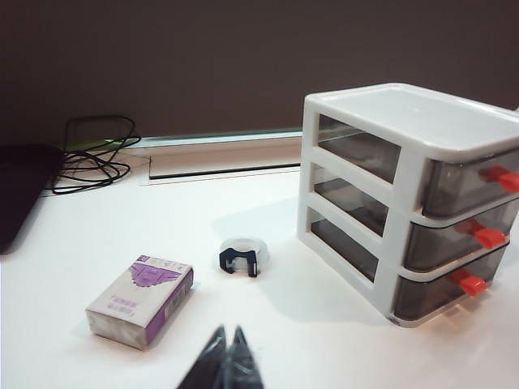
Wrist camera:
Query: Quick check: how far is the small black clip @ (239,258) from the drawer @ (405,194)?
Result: roughly 6.6 inches
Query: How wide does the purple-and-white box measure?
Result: roughly 2.2 inches
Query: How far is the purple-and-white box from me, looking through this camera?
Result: roughly 11.5 inches
